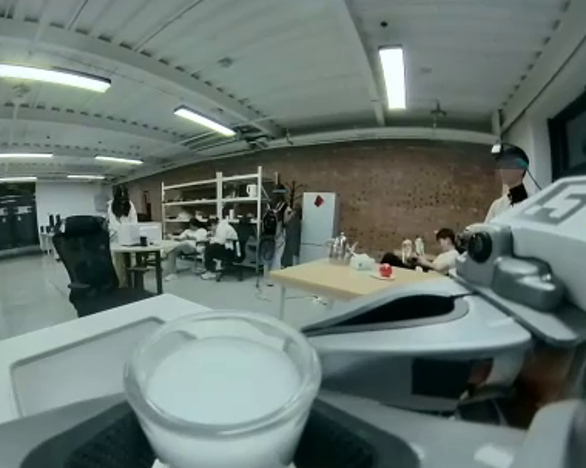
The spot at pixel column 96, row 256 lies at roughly 1.3 m from the camera.
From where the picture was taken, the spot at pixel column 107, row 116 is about 2.7 m away.
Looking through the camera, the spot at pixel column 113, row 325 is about 0.4 m away.
